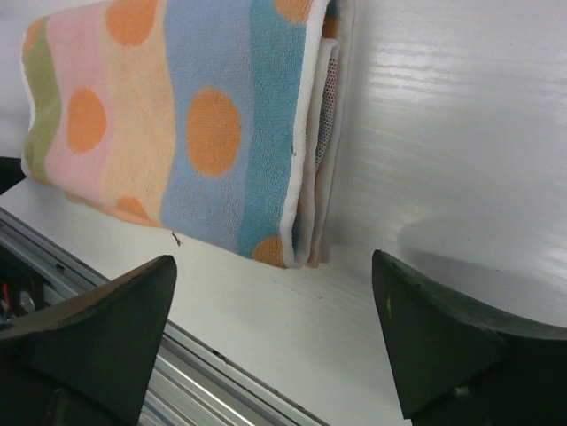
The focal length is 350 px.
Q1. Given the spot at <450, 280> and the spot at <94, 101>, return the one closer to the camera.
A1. the spot at <450, 280>

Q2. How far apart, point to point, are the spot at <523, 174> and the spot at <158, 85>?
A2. 182 mm

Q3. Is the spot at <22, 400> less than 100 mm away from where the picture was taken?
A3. yep

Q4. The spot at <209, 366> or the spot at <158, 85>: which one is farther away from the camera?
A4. the spot at <209, 366>

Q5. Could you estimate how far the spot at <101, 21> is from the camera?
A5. 209 mm

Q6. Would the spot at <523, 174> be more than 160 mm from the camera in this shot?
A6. nope

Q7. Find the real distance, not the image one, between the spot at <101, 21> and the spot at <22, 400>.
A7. 218 mm

